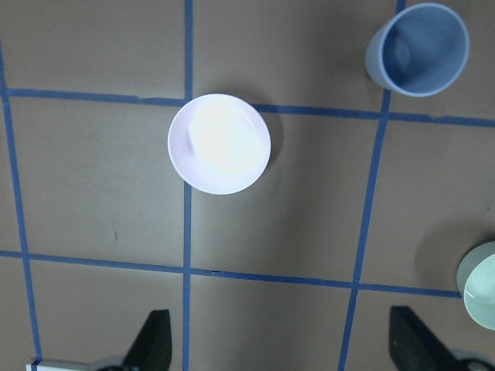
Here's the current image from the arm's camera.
How far ahead along the tool axis is the cup located at [476, 267] from the TCP? Tell me briefly.
About 0.284 m.
How far laterally do the gripper fingers have to travel to be aligned with the cup located at [476, 267]? Tell me briefly.
It comes to 0.271 m to the right.
